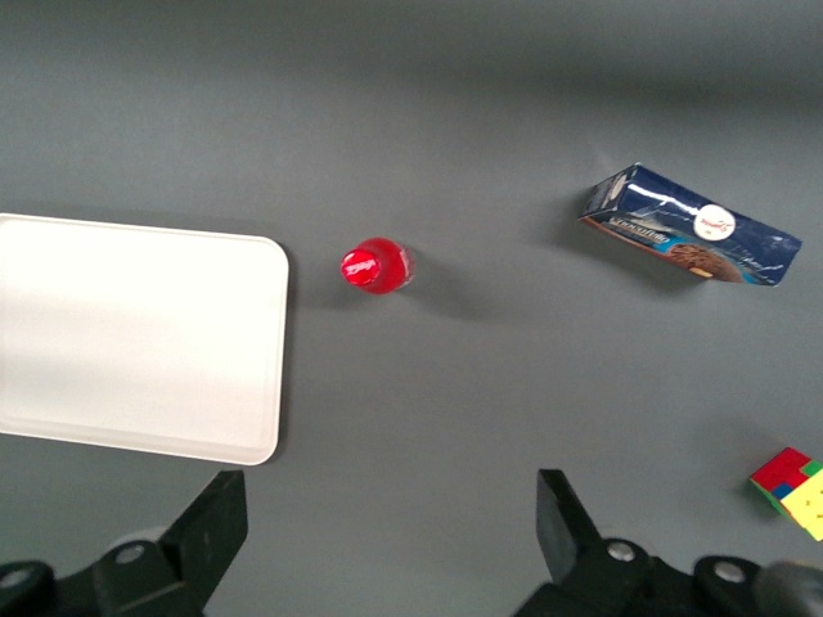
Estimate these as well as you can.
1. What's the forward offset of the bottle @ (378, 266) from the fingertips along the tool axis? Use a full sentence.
Along the gripper's pointing direction, the bottle @ (378, 266) lies ahead of the fingertips by 23.6 cm.
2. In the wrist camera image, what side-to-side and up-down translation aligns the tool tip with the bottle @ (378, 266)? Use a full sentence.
Centering the claw on the bottle @ (378, 266) means moving it 2.1 cm left and 5.6 cm up.
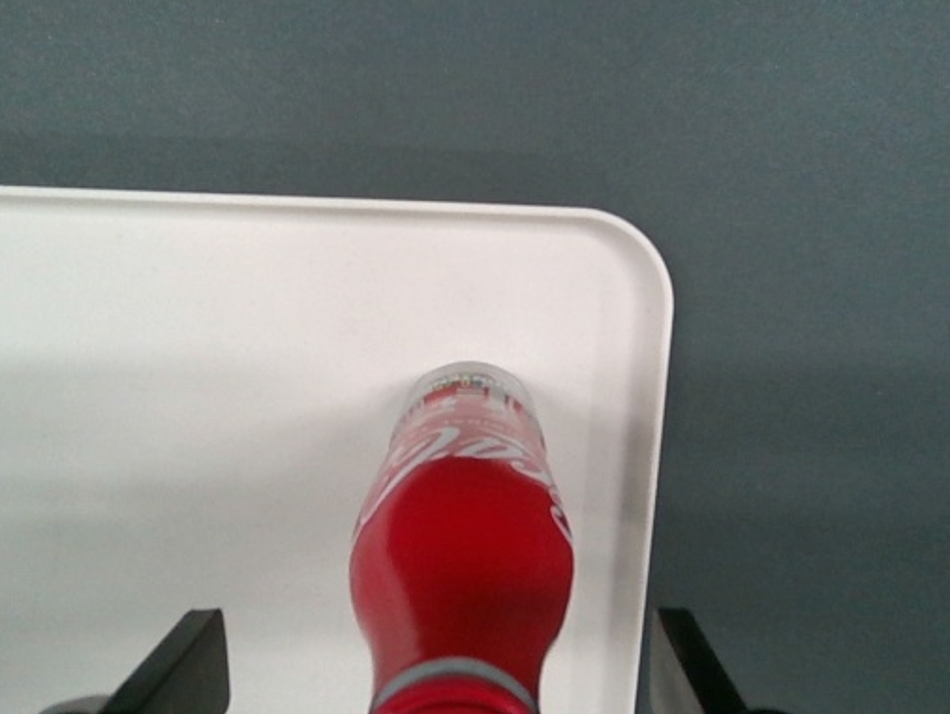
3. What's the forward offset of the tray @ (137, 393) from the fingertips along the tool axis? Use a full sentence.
Along the gripper's pointing direction, the tray @ (137, 393) lies ahead of the fingertips by 12.2 cm.
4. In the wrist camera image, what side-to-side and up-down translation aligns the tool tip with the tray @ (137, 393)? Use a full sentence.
Centering the claw on the tray @ (137, 393) means moving it 12.0 cm left and 3.1 cm up.
